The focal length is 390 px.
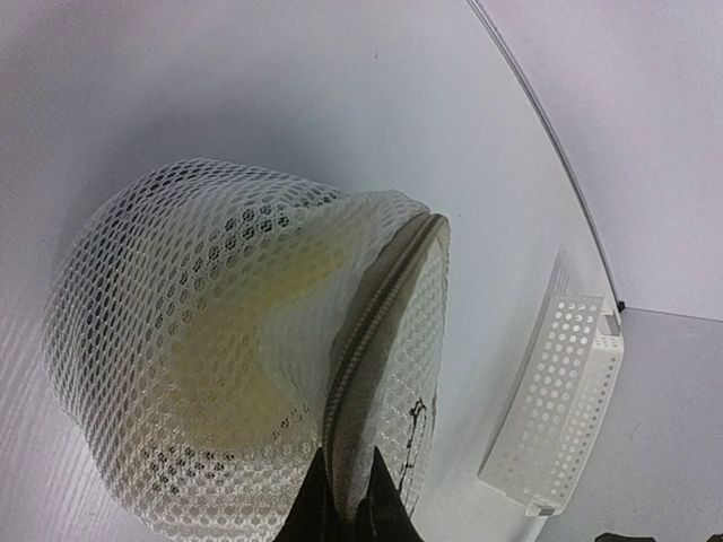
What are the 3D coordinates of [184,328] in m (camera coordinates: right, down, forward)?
(-0.064, 0.024, 0.137)

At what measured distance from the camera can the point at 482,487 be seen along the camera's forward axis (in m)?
0.432

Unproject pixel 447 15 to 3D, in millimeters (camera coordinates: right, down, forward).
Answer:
(95, -248, 320)

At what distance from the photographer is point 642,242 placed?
600mm

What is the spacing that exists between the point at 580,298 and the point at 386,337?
0.469m

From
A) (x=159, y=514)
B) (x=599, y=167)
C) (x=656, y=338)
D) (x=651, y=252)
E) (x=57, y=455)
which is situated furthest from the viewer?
(x=656, y=338)

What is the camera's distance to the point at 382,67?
0.276 metres

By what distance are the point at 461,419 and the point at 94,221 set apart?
37.5 cm

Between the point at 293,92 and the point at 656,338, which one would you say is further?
the point at 656,338

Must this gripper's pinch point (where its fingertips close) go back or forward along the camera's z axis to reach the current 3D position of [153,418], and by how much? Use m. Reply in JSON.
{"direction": "forward", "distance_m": 0.036}

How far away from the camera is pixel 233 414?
0.425ft

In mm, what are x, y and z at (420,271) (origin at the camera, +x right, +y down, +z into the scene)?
(15, 1, 87)

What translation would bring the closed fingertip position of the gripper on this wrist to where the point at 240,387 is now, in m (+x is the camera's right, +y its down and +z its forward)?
(-0.039, -0.008, 0.037)

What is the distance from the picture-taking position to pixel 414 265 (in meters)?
0.085

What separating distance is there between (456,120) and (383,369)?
1.038 feet

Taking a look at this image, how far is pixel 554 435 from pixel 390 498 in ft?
1.349

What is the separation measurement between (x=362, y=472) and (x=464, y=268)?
30.5cm

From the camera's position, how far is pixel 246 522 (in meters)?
0.126

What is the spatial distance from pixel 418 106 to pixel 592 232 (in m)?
0.518

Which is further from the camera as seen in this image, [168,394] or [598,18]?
[598,18]

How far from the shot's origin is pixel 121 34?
0.533 ft

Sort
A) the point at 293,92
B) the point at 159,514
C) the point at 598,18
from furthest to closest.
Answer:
the point at 598,18 → the point at 293,92 → the point at 159,514

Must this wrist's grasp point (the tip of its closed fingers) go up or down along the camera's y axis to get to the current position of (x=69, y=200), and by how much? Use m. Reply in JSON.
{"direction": "up", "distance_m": 0.086}

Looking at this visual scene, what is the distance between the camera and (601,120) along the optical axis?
0.444 m

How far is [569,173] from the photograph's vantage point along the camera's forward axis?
21.54 inches

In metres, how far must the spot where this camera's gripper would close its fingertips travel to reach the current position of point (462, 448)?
0.353

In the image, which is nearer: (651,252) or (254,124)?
(254,124)
